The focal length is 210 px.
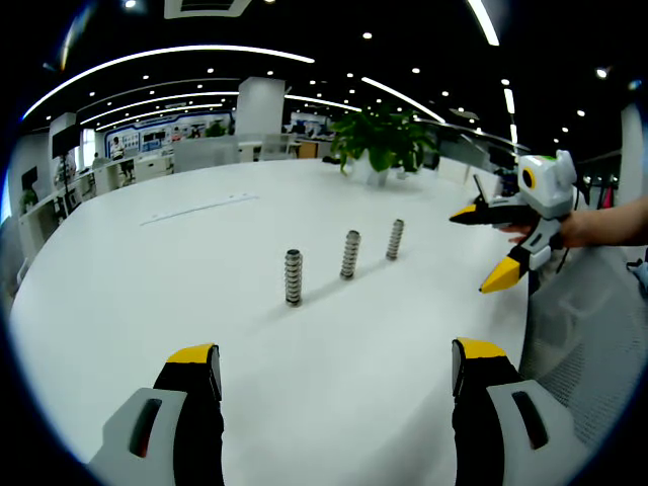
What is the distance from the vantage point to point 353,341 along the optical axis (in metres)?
0.176

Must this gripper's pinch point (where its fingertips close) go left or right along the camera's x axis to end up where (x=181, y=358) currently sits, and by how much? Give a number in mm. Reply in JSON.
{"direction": "left", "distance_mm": 73}

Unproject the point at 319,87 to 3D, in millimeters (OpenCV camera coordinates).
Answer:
(-362, -4778, 5169)

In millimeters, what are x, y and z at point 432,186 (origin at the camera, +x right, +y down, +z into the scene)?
(492, -286, 928)

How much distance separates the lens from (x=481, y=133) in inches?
183.86

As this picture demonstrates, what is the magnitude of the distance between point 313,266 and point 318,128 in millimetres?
7045

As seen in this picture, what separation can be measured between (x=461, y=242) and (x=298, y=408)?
0.422 m

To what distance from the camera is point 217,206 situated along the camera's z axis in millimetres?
429

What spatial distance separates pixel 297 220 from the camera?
15.49 inches

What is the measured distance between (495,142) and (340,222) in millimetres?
7191

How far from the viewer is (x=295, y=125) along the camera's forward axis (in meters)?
5.915

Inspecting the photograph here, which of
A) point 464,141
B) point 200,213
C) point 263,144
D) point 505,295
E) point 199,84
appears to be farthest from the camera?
point 464,141

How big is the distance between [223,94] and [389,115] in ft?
22.280

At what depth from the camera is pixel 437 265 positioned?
30.0 cm

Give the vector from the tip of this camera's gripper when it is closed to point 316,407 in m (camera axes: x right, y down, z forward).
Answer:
(-0.014, 0.055, 0.003)

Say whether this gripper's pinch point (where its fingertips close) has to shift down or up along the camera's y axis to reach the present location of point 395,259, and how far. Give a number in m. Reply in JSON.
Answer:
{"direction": "up", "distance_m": 0.038}

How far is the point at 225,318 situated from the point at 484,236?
1.859ft

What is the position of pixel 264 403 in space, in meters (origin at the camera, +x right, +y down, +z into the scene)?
(-0.047, 0.111, 0.115)

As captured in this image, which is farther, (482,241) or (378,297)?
(482,241)

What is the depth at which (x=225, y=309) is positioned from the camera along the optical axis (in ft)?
0.616

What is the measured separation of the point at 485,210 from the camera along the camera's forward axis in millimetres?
259

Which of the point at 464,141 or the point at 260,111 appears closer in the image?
the point at 260,111

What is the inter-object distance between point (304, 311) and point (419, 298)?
0.443 ft

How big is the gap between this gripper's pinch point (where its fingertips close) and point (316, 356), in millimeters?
56

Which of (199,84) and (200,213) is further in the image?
(199,84)

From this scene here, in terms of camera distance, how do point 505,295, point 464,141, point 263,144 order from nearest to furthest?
1. point 505,295
2. point 263,144
3. point 464,141

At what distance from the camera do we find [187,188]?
54.6 centimetres
